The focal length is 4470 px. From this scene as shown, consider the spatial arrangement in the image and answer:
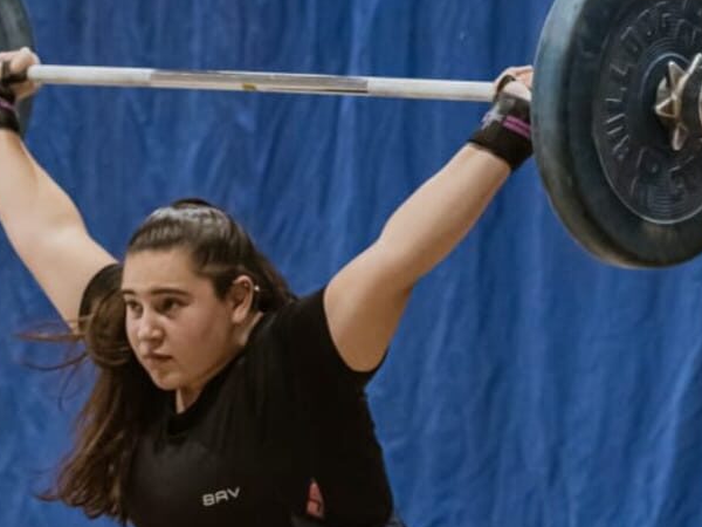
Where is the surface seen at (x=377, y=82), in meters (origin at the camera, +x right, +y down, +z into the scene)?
(0.04, -0.26, 6.52)

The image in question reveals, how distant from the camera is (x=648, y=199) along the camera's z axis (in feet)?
20.1

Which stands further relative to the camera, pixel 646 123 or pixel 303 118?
pixel 303 118

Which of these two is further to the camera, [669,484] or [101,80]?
[669,484]

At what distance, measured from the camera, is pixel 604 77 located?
19.5ft

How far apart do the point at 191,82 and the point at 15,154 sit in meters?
0.29

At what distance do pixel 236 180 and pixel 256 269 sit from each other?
14.2ft

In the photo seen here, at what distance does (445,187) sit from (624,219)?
1.51 ft

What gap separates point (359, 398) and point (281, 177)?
4.50 m

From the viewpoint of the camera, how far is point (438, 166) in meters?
9.82

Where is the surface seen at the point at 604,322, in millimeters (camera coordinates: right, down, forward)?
(533, 124, 9412)

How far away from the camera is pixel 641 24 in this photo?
6.10 m

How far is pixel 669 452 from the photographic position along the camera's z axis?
9226 millimetres

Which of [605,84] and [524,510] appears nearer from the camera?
[605,84]

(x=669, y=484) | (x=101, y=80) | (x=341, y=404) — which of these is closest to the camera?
(x=341, y=404)

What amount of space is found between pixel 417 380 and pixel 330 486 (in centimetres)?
405

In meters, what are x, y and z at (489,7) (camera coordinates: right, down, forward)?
(0.30, -0.55, 9.69)

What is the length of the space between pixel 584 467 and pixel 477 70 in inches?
35.8

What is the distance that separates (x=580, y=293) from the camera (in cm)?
947

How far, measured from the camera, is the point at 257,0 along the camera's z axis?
33.9ft

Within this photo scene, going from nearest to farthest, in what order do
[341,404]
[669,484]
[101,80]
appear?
[341,404] < [101,80] < [669,484]

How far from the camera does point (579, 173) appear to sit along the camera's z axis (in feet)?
19.2

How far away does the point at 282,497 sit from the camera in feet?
18.9
